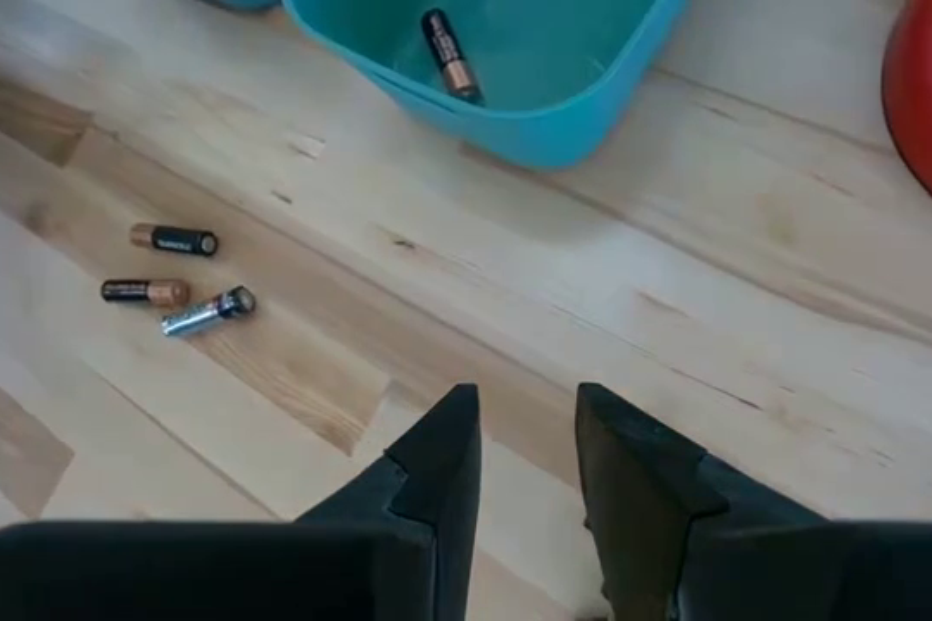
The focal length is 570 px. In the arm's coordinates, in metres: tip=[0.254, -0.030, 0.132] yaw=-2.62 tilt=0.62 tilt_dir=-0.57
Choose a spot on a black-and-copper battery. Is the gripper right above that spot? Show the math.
Black-and-copper battery: at (166, 238)
Going straight down, the gripper lands at: (597, 417)
Gap right in the image ≈ -0.222 m
Gap up in the image ≈ 0.093 m
Image right, in the arm's axes = (cos(yaw), sin(yaw)) = (cos(-2.62), sin(-2.62)) = (-0.867, -0.498)
Image up, in the arm's axes = (-sin(yaw), cos(yaw)) = (0.498, -0.867)
Move = gap right * image right + gap up * image up = -0.222 * (-0.867, -0.498) + 0.093 * (0.498, -0.867) = (0.239, 0.030) m
Goal = tip + move = (0.254, -0.030) + (0.239, 0.030) = (0.493, 0.000) m
Length of the move = sqrt(0.239^2 + 0.030^2) = 0.241 m
Lined up (within 0.02 m)? 0.241 >= 0.02, so no
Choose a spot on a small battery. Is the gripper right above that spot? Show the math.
Small battery: at (151, 292)
Going straight down, the gripper lands at: (597, 417)
Gap right in the image ≈ -0.230 m
Gap up in the image ≈ 0.064 m
Image right, in the arm's axes = (cos(yaw), sin(yaw)) = (cos(-2.62), sin(-2.62)) = (-0.867, -0.498)
Image up, in the arm's axes = (-sin(yaw), cos(yaw)) = (0.498, -0.867)
Move = gap right * image right + gap up * image up = -0.230 * (-0.867, -0.498) + 0.064 * (0.498, -0.867) = (0.231, 0.059) m
Goal = tip + move = (0.254, -0.030) + (0.231, 0.059) = (0.485, 0.029) m
Length of the move = sqrt(0.231^2 + 0.059^2) = 0.238 m
Lined up (within 0.02 m)? 0.238 >= 0.02, so no
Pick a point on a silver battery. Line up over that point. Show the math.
Silver battery: at (232, 304)
Going straight down, the gripper lands at: (597, 417)
Gap right in the image ≈ -0.177 m
Gap up in the image ≈ 0.055 m
Image right, in the arm's axes = (cos(yaw), sin(yaw)) = (cos(-2.62), sin(-2.62)) = (-0.867, -0.498)
Image up, in the arm's axes = (-sin(yaw), cos(yaw)) = (0.498, -0.867)
Move = gap right * image right + gap up * image up = -0.177 * (-0.867, -0.498) + 0.055 * (0.498, -0.867) = (0.181, 0.040) m
Goal = tip + move = (0.254, -0.030) + (0.181, 0.040) = (0.435, 0.010) m
Length of the move = sqrt(0.181^2 + 0.040^2) = 0.185 m
Lined up to begin with (within 0.02 m)? 0.185 >= 0.02, so no
